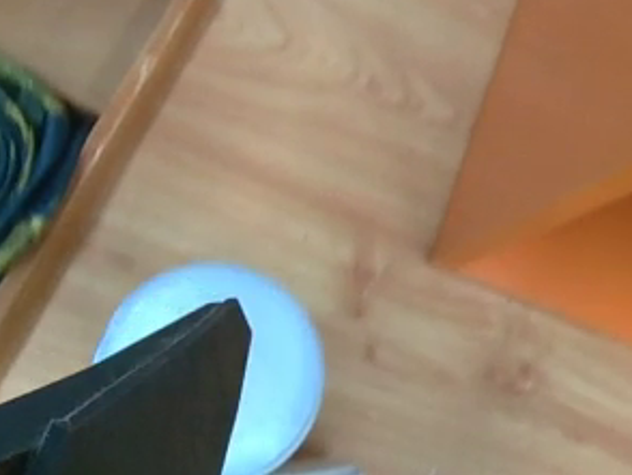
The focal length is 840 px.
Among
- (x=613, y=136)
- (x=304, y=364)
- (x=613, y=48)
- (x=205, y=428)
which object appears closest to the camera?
(x=205, y=428)

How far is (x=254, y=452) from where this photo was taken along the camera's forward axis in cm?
28.8

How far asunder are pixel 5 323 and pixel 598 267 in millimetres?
264

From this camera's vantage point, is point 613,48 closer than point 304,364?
Yes

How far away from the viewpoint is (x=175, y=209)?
386 mm

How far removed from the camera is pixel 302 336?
29.9 centimetres

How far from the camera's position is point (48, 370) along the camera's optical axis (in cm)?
36.5

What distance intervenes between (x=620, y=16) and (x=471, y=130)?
0.148 meters

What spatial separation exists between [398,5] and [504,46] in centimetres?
5.8

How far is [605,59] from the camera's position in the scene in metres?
0.273

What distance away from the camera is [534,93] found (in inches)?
13.36

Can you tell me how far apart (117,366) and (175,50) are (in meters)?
0.279

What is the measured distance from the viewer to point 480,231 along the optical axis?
338 mm

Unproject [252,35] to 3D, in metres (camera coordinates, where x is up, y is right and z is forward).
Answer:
(0.095, -0.028, 0.407)

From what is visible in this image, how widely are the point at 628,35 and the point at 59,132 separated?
206 millimetres

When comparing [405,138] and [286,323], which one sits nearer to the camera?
[286,323]

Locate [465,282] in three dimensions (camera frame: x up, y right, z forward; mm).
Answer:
(-22, 73, 404)

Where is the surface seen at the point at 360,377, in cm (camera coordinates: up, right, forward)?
(-6.4, 2.1, 38.7)

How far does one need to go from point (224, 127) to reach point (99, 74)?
57mm

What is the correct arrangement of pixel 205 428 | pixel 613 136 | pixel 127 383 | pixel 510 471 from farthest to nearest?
pixel 510 471 > pixel 613 136 > pixel 205 428 > pixel 127 383

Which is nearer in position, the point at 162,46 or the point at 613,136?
the point at 613,136

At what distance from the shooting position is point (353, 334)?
0.390 metres

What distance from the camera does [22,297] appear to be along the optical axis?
33.3cm
